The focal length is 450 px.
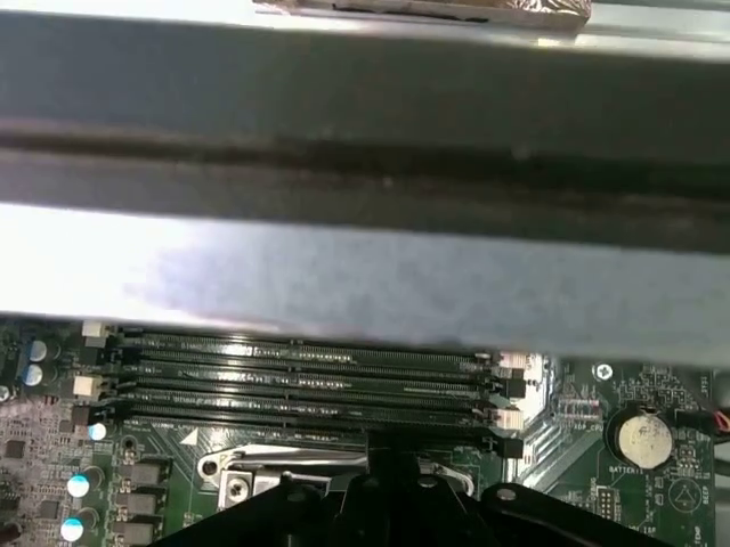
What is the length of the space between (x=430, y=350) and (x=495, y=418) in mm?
33

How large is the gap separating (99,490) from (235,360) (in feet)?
0.233

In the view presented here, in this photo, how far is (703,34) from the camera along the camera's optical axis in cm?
21.2

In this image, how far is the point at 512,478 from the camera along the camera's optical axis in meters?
0.171

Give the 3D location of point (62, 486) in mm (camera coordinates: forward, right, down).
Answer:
(170, -115, 79)

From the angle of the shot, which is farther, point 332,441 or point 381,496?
point 332,441

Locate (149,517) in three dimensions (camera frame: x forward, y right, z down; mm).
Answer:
(167, -80, 89)

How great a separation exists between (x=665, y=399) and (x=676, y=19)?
0.589 ft

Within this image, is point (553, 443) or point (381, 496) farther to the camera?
point (553, 443)

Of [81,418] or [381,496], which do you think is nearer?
[381,496]

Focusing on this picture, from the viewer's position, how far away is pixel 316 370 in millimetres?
174

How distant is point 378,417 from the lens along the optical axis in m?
0.171

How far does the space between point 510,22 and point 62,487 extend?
27.8 cm

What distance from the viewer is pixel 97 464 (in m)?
0.171

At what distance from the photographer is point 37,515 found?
16.9 centimetres

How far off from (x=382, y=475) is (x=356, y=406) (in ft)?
0.176

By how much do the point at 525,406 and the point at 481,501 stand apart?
74mm

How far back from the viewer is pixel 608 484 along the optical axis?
6.73 inches

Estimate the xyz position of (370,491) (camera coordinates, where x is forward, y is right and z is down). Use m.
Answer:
(0.109, 0.002, 0.051)

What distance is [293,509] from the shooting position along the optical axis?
0.101 m

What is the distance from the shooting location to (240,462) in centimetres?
16.9
